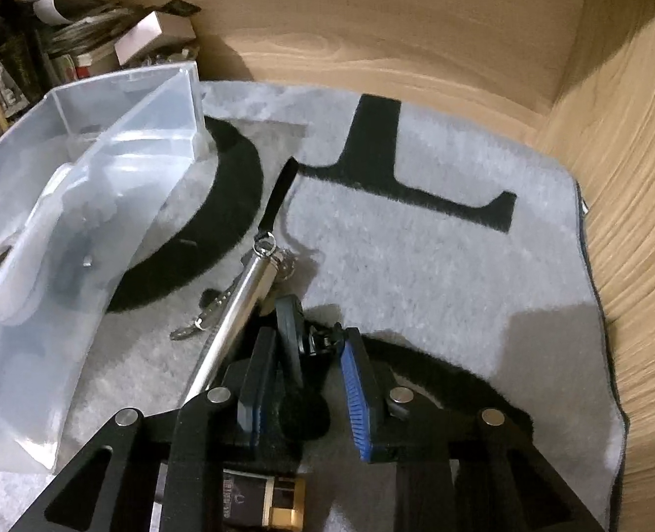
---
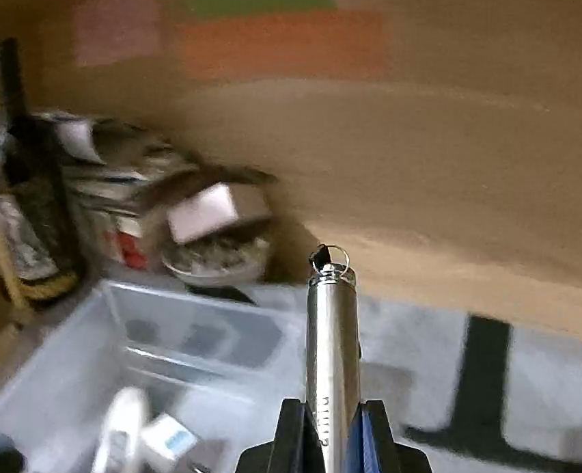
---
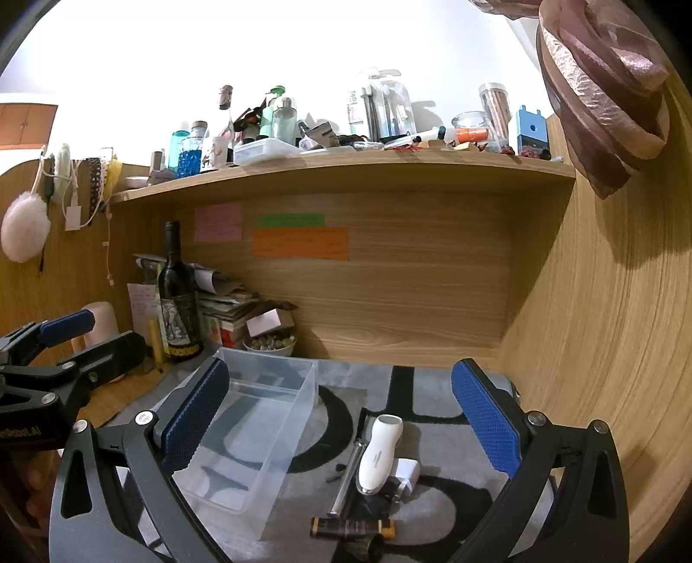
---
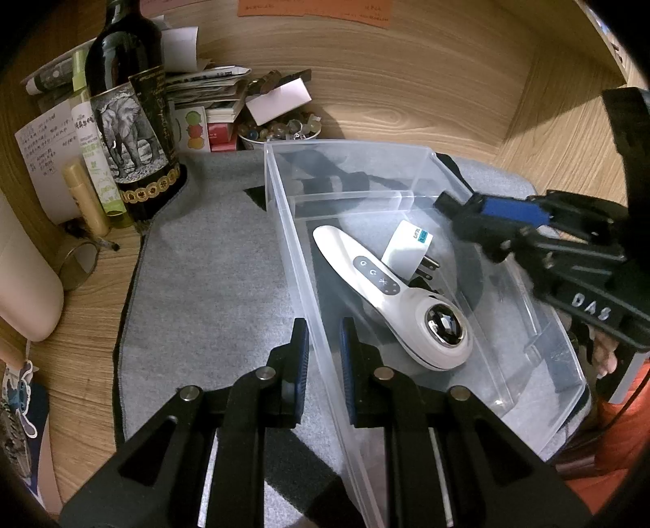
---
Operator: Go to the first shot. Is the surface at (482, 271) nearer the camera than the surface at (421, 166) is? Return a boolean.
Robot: True
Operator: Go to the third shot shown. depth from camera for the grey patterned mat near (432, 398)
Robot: It's roughly 38.8 centimetres from the lens.
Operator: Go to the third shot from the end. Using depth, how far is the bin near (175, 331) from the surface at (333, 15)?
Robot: Best guess: 28.9 centimetres.
